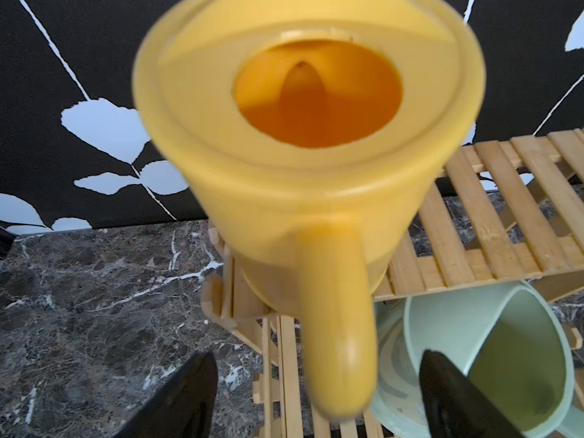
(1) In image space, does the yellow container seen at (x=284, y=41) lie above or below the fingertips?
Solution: Above.
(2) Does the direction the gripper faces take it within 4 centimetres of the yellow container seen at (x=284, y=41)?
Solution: Nope.
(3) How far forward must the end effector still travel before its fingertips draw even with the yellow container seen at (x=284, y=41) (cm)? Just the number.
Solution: 3.0
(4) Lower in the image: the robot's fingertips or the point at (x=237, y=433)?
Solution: The point at (x=237, y=433).
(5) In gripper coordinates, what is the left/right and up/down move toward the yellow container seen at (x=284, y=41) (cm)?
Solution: left 1.0, up 9.2
